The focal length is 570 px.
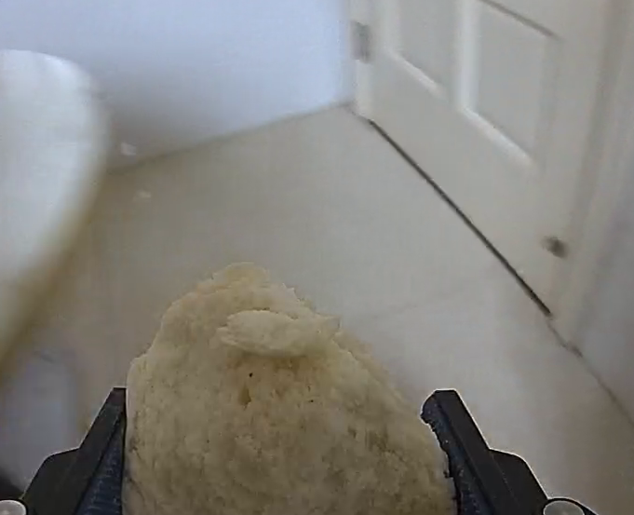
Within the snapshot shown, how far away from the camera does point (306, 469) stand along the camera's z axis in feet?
0.281

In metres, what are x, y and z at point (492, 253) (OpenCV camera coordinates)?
(0.345, -0.008, 1.092)

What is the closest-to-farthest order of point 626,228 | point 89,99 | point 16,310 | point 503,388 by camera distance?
point 16,310, point 89,99, point 626,228, point 503,388

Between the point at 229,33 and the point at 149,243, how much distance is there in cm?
54.1

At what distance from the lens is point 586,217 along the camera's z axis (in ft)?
2.658

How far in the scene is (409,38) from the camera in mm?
1127

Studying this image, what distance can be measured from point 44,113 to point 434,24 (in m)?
0.888

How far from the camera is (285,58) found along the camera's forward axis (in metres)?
1.402

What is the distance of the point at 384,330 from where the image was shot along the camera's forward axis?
0.986 metres

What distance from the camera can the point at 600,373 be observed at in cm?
87.5

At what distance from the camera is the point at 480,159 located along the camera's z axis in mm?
1045

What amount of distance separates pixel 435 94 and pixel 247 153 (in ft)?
1.657

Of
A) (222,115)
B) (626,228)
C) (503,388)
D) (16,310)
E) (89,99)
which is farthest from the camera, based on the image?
(222,115)

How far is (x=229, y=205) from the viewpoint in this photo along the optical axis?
126.7 cm

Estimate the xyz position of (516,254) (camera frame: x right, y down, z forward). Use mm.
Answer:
(378, -6, 1046)

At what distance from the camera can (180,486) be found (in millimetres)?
87

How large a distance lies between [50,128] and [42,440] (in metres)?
0.765

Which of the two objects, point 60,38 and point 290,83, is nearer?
point 60,38

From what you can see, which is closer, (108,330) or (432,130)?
(108,330)

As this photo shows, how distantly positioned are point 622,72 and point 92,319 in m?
0.993

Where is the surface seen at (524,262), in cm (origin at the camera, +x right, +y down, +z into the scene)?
(38.6, 0.8, 102.2)

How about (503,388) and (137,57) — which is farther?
(137,57)

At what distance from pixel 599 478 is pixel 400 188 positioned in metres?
0.741
